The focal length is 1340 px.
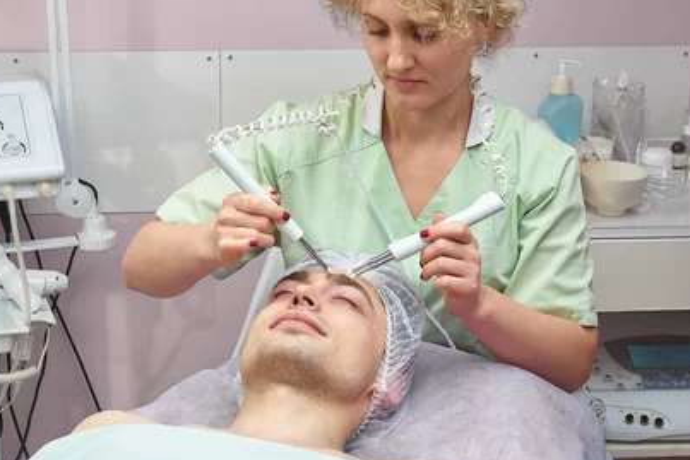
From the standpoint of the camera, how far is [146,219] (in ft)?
8.34

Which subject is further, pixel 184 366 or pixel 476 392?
pixel 184 366

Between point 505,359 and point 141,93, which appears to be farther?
point 141,93

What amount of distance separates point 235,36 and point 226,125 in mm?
168

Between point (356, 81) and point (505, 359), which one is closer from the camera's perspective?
point (505, 359)

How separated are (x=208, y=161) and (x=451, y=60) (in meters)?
0.85

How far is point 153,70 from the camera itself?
2.46 meters

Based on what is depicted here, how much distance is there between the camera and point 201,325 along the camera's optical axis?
2.63 metres

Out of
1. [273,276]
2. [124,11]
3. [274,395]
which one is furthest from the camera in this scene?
[124,11]

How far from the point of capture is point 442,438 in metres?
1.68

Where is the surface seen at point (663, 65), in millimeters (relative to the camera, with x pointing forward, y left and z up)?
(2572, -607, 314)

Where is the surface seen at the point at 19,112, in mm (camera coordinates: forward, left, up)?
(2177, 533, 193)

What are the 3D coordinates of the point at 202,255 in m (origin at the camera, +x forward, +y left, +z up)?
(1.80, 0.19, -0.03)

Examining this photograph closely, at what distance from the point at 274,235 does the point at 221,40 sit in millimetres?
701

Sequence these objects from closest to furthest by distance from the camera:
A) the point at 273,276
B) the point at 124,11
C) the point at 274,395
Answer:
1. the point at 274,395
2. the point at 273,276
3. the point at 124,11

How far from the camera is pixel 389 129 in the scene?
1.95m

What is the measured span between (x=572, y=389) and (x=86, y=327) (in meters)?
1.08

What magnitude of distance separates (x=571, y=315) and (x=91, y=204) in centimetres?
89

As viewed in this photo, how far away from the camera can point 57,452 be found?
1.47 metres

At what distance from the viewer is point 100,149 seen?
8.19ft

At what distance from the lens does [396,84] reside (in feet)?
5.85

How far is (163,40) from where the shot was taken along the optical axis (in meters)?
2.44

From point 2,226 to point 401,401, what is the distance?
100cm
